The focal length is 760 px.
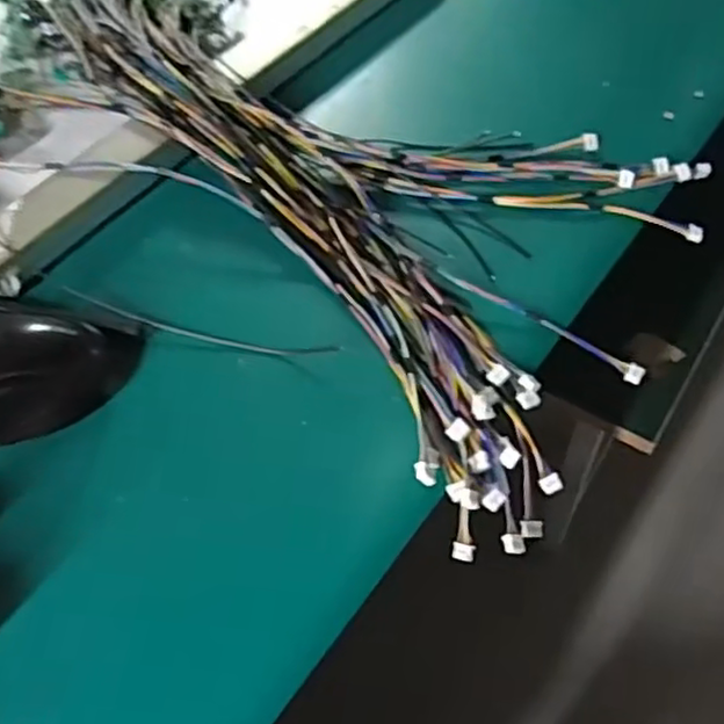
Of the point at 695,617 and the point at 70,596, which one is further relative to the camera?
the point at 695,617

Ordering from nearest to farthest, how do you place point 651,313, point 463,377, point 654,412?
point 463,377, point 654,412, point 651,313

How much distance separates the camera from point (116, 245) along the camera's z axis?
46.1 centimetres

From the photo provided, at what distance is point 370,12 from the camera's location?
1.884 feet

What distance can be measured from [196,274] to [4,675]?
22.1 cm

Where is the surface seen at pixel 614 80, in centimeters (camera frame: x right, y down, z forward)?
(18.0, -19.5, 53.5)

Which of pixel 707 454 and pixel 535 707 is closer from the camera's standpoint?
pixel 535 707

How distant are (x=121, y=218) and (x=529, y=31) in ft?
1.070

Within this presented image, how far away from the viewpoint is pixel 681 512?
112.8 centimetres

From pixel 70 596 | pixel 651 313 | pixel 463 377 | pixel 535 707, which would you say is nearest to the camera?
pixel 70 596

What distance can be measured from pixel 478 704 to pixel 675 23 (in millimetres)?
808

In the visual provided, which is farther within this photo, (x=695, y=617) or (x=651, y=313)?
(x=695, y=617)

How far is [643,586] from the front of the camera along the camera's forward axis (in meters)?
1.051

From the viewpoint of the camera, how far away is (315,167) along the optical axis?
0.471 metres

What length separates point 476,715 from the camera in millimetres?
948

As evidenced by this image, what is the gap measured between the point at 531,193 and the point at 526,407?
0.507 feet

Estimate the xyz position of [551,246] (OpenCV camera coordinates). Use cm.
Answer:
(11.5, -6.7, 44.9)

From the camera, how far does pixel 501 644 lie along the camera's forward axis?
982 millimetres

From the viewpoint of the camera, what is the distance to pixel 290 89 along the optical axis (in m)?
0.524

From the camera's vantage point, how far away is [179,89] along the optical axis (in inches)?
19.41

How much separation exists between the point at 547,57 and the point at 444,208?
0.591 ft

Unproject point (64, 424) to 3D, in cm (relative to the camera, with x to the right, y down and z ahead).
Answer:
(-14.3, 3.3, 39.9)

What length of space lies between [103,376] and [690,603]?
36.50 inches
